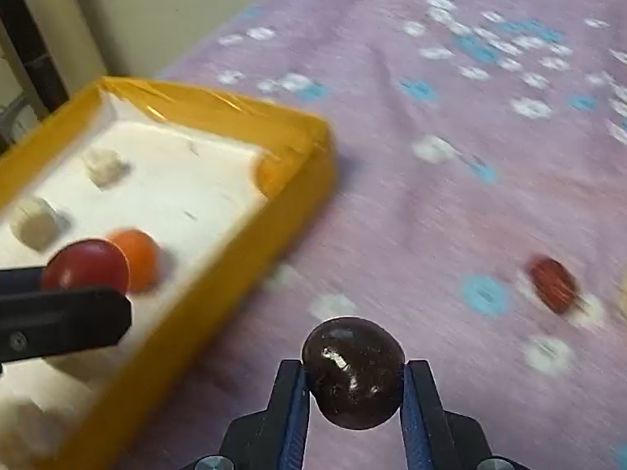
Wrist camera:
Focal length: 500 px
<question>Measure the width of the dark brown round fruit located at 354,361 from the image.</question>
<answer>0.9 inches.</answer>
<question>Which is at less depth: the dark brown round fruit located at 354,361 or the orange located at 138,248?</question>
<answer>The dark brown round fruit.</answer>
